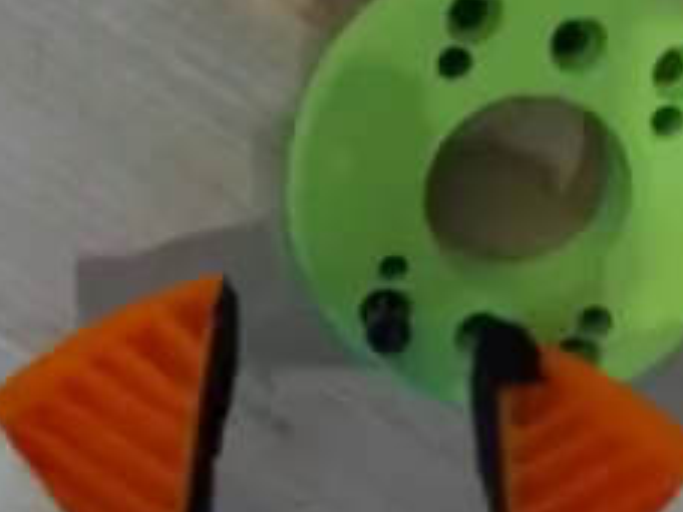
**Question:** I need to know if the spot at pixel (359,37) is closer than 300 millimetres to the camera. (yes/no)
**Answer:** yes

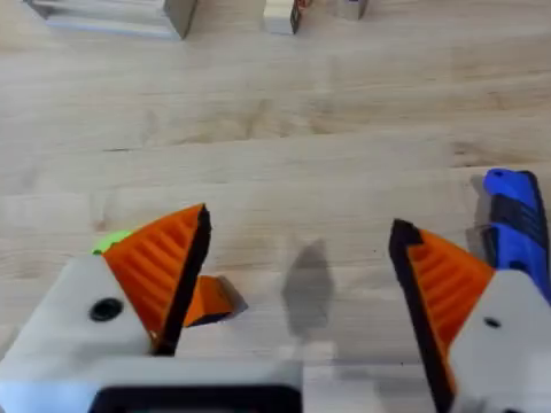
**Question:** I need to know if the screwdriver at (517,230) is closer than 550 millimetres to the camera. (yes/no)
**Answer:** yes

